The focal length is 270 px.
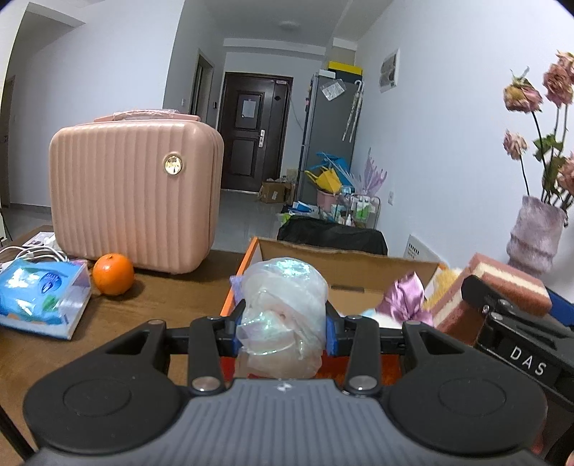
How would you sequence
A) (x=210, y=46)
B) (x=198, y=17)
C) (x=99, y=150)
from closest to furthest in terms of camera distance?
1. (x=99, y=150)
2. (x=198, y=17)
3. (x=210, y=46)

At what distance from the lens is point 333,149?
111.61 inches

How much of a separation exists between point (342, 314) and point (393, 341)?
0.960 ft

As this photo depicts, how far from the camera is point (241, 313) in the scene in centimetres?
11.7

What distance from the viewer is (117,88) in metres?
2.03

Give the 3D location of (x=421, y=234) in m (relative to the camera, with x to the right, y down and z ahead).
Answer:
(0.740, -0.033, 1.332)

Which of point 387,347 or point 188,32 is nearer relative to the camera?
point 387,347

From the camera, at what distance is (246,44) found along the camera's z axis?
354.8 centimetres

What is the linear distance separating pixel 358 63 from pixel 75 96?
3407 millimetres

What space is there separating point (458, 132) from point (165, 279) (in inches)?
51.74

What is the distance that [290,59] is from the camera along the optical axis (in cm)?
389.0

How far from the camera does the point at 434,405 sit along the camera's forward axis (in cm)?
4.5

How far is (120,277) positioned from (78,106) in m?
3.11

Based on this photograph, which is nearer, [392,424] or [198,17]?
[392,424]

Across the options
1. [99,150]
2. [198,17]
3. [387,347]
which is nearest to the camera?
[387,347]

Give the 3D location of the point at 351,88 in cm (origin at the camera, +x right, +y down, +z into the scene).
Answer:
(72.1, -167.8, 257.3)

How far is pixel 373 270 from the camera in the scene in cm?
43.1

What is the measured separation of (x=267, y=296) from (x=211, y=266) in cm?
36.4

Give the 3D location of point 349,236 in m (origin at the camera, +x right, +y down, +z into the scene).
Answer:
(0.288, -0.017, 1.184)

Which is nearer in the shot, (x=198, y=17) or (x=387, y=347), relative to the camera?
(x=387, y=347)

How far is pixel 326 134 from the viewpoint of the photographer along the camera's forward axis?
9.092 feet

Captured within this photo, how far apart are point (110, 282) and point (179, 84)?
9.606 ft

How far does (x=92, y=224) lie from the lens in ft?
1.15
